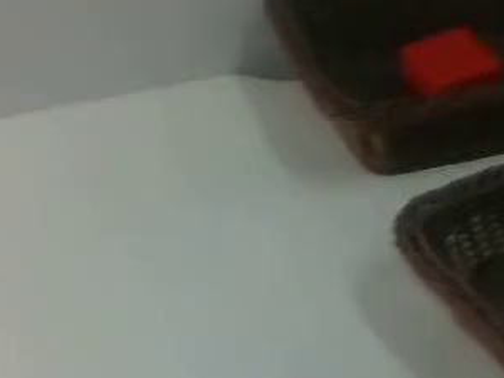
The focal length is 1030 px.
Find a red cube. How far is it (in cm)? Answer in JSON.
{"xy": [449, 57], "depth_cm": 67.5}
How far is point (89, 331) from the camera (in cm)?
59.3
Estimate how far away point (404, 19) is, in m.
0.775
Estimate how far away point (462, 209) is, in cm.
57.8
